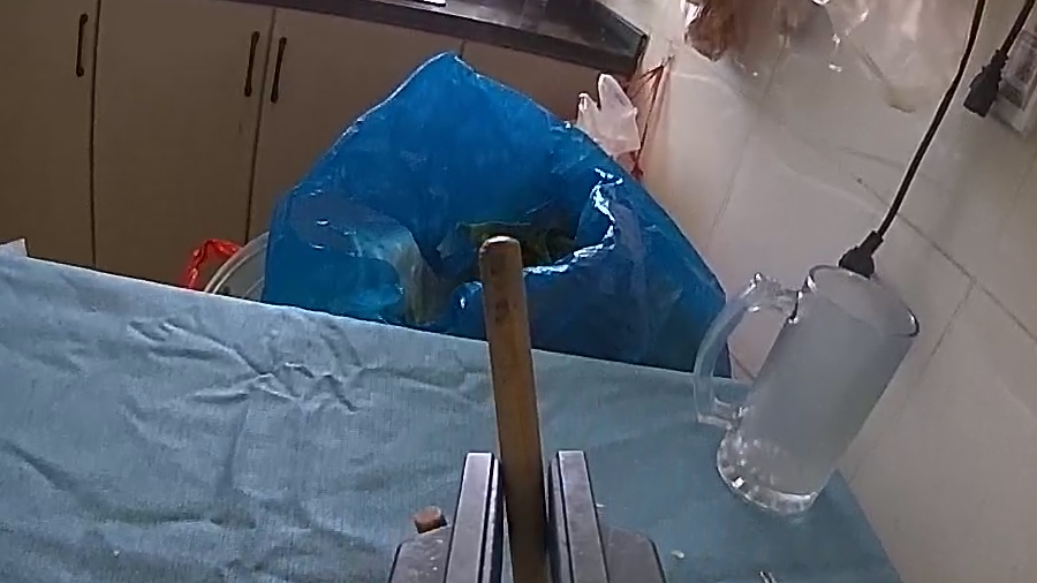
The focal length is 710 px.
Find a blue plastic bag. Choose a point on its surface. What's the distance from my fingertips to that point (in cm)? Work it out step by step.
Where the fingertips would meet: at (523, 475), depth ≈ 13.1 cm
Blue plastic bag: at (381, 229), depth ≈ 69.7 cm
Forward = object depth - fingertip depth = 69.7 - 13.1 = 56.6 cm
Right of the fingertips ≈ -14.2 cm
Down from the fingertips ≈ -9.6 cm
Straight-line distance = sqrt(forward^2 + right^2 + down^2) = sqrt(56.6^2 + (-14.2)^2 + (-9.6)^2) = 59.1 cm
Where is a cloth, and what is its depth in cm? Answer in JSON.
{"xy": [43, 478], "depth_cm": 29.2}
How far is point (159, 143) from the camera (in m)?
1.290
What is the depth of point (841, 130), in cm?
71.3
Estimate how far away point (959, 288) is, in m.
0.526
